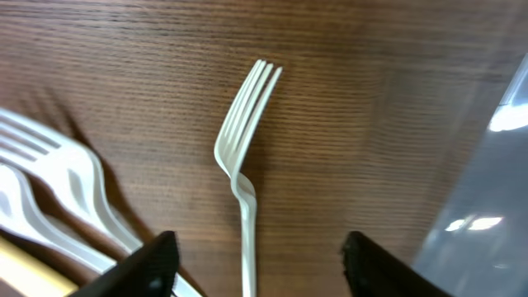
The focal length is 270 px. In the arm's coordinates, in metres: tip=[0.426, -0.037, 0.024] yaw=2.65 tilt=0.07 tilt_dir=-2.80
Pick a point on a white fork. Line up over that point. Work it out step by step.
White fork: pixel (233, 147)
Where the gripper would land: (258, 191)
Error right in the picture ≈ -0.011 m
Error up in the picture ≈ 0.024 m
Picture right, in the arm's axes = (cos(yaw), sin(yaw)) = (cos(2.65), sin(2.65)) = (-0.882, 0.472)
Picture up, in the arm's axes = (-sin(yaw), cos(yaw)) = (-0.472, -0.882)
Move = error right * picture right + error up * picture up = -0.011 * (-0.882, 0.472) + 0.024 * (-0.472, -0.882) = (-0.002, -0.026) m
Goal = tip + move = (0.426, -0.037) + (-0.002, -0.026) = (0.424, -0.063) m
Distance to move = sqrt((-0.002)^2 + (-0.026)^2) = 0.026 m
Lined up before the move (within 0.02 m)? 0.026 >= 0.02, so no
